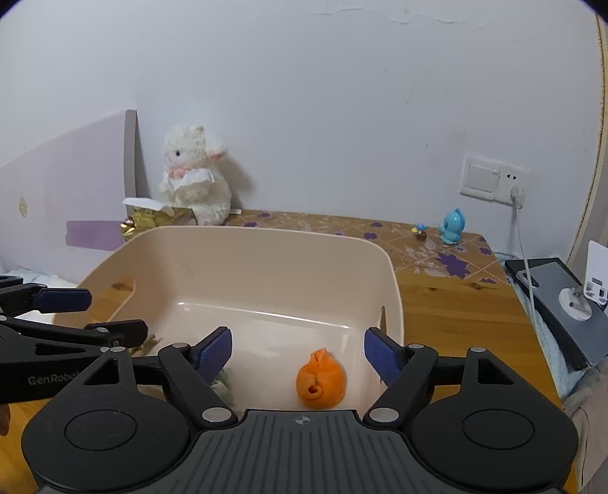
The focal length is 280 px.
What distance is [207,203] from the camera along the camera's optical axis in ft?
1.805

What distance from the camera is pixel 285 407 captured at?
0.251 metres

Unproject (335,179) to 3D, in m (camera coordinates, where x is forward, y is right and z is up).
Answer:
(0.584, 0.068, 0.186)

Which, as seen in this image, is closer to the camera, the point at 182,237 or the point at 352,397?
the point at 352,397

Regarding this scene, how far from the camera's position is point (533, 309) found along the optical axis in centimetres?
39.7

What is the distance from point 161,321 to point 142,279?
6.4cm

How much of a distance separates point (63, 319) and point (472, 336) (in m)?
0.468

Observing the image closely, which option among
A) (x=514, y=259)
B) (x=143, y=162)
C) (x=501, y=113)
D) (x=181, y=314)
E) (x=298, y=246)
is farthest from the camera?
(x=143, y=162)

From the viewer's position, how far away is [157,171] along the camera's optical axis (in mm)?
652

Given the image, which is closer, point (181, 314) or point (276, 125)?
point (181, 314)

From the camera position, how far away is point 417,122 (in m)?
0.478

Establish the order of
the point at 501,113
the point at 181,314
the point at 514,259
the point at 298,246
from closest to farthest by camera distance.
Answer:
1. the point at 298,246
2. the point at 181,314
3. the point at 501,113
4. the point at 514,259

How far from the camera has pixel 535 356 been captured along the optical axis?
0.274m

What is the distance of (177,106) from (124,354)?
0.665 meters

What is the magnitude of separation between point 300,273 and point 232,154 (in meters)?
0.410

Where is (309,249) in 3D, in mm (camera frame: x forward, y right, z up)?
(305, 7, 19)

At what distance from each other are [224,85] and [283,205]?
0.311 meters

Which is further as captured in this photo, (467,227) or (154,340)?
(467,227)

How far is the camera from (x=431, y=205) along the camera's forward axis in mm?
565

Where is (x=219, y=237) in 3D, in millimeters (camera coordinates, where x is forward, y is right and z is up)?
(320, -98, 35)

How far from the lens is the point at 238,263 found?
33.3 cm

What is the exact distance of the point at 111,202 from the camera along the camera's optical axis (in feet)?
2.025

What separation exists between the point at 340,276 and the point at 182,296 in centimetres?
22.0
